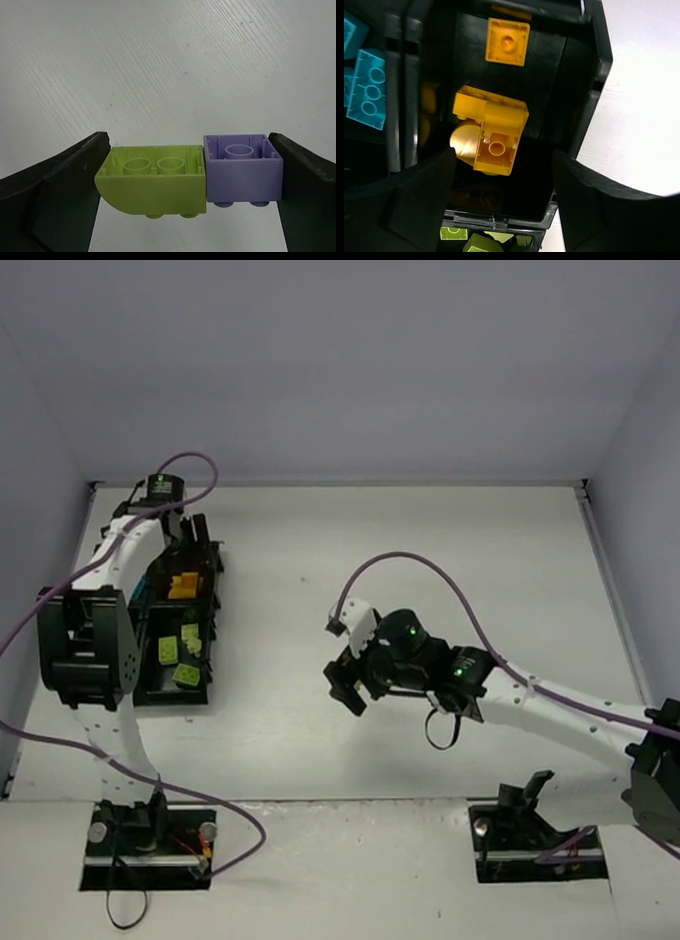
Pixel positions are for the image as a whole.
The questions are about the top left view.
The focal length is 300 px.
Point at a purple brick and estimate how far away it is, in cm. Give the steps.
Position in the image: (242, 167)
Edges: (206, 171), (282, 169)
Size in pixels = sqrt((282 - 206)^2 + (171 - 169)^2) = 76 px
Real size: about 3.1 cm
Distance from the camera = focal length * real size / size in pixels = 300 * 3.1 / 76 = 12.2 cm
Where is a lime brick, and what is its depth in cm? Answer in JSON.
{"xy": [153, 178], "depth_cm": 12.4}
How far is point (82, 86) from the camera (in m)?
0.270
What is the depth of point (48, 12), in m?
0.277
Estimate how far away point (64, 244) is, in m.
0.098
